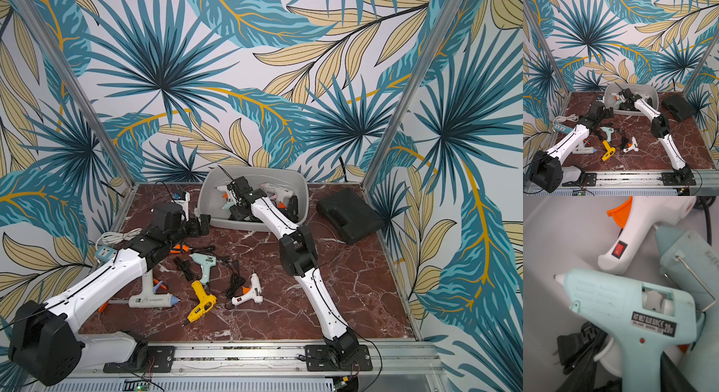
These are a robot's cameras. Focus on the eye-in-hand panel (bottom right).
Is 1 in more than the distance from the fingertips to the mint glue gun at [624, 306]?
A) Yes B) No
B) No

